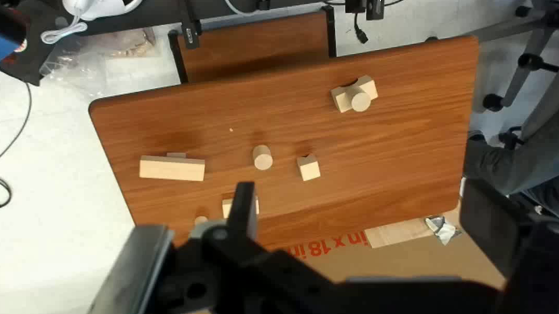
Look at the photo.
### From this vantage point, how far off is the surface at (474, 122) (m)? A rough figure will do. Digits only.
1.55

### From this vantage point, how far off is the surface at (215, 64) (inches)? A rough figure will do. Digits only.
37

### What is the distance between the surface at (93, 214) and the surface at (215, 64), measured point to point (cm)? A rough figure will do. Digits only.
91

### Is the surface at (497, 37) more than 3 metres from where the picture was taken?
No

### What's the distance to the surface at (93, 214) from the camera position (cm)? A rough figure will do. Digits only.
150

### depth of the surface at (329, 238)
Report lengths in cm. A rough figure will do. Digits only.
75

